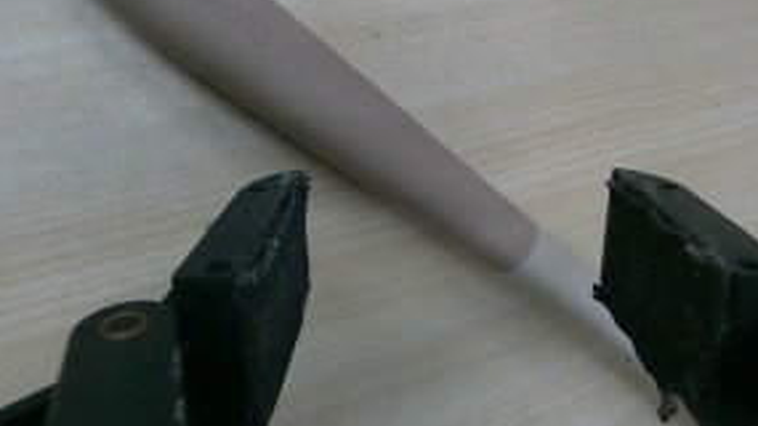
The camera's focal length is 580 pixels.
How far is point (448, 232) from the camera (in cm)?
13.8
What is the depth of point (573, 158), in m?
0.16
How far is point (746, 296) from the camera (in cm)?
6.8
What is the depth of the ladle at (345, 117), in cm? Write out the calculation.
True size ≈ 2.0 cm
Endpoints: (318, 153), (371, 83)
Size in the image = √((371 − 318)² + (153 − 83)²) = 88 px
Distance from the camera = focal length × true size / size in the image = 580 × 2.0 / 88 = 13.2 cm
